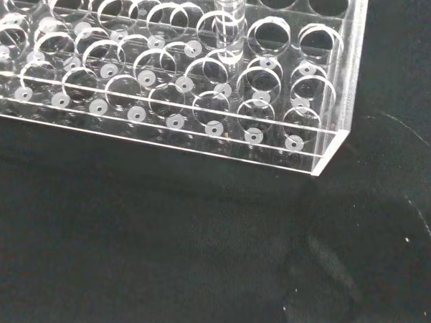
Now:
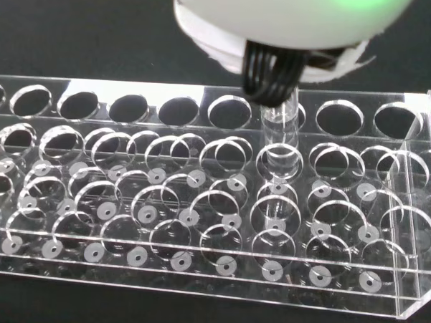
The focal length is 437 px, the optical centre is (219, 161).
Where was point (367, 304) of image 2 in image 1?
[289, 160]
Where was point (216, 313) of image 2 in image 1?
[164, 159]
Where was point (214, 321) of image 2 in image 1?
[161, 166]
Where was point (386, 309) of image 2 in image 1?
[304, 166]
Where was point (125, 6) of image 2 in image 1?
out of view
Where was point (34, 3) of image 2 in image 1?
out of view
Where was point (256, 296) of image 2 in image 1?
[198, 148]
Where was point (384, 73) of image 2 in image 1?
out of view
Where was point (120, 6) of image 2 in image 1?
out of view
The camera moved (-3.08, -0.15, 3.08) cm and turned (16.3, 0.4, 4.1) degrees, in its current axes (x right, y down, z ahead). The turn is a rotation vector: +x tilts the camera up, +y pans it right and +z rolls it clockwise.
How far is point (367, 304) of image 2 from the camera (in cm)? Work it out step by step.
In image 1: (289, 160)
Lens distortion: small
Without the rotation = (289, 160) rotated by (-16.3, -0.4, -4.1) degrees = (293, 282)
Disparity in x = 293 - 367 = -74 px
Pixels from centre = 293 - 219 = 74 px
Depth = (focal length * move right - pixels from centre * move ahead) / disparity = (437 * (-3.08) - 74 * 3.08) / (-74) = (-1345.96 - 227.92) / (-74) = -1573.88 / (-74) = 21.3 cm
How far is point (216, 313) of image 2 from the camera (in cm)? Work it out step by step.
In image 1: (164, 159)
Lens distortion: small
Without the rotation = (164, 159) rotated by (-16.3, -0.4, -4.1) degrees = (163, 291)
Disparity in x = 163 - 216 = -53 px
Pixels from centre = 163 - 219 = -56 px
Depth = (focal length * move right - pixels from centre * move ahead) / disparity = (437 * (-3.08) - (-56) * 3.08) / (-53) = (-1345.96 - (-172.48)) / (-53) = -1173.48 / (-53) = 22.1 cm
